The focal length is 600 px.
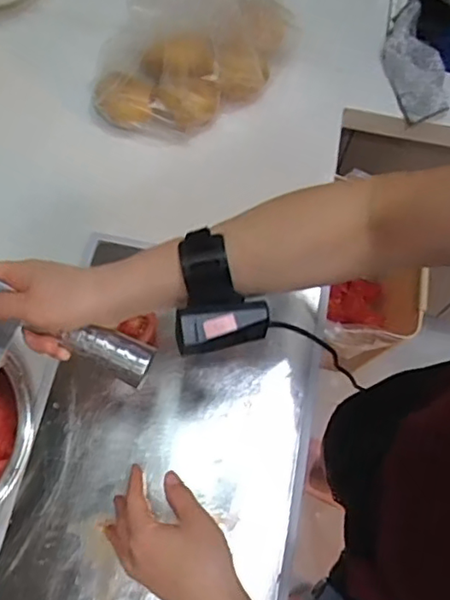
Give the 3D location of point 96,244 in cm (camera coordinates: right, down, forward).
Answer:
(-14.3, -6.2, 65.9)

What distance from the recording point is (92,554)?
1.781ft

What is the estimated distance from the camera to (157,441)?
0.587 meters

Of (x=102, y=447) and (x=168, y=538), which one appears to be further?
(x=102, y=447)

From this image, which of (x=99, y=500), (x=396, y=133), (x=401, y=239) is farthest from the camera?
(x=396, y=133)

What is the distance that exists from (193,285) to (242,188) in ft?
1.373

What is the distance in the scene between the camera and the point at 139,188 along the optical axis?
33.50 inches

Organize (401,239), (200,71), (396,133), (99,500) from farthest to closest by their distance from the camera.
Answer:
1. (396,133)
2. (200,71)
3. (99,500)
4. (401,239)

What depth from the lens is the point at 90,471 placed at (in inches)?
22.42

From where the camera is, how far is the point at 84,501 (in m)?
0.559

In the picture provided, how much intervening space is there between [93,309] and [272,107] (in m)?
0.418

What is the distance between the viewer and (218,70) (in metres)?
0.664

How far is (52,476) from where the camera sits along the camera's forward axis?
0.565 metres

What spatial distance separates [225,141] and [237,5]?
0.189 m

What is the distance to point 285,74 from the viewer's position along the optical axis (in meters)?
0.727

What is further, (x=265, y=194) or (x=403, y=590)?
(x=265, y=194)

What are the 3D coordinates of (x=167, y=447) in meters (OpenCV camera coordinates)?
(-0.056, 0.144, 0.587)

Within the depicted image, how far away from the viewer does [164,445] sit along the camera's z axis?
1.929 feet

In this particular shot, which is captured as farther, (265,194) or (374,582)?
(265,194)

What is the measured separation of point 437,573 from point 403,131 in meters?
0.531

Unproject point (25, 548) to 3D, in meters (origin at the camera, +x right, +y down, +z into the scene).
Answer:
(-0.179, 0.222, 0.539)

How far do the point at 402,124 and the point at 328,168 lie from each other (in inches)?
4.34

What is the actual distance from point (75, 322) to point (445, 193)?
27.9 centimetres
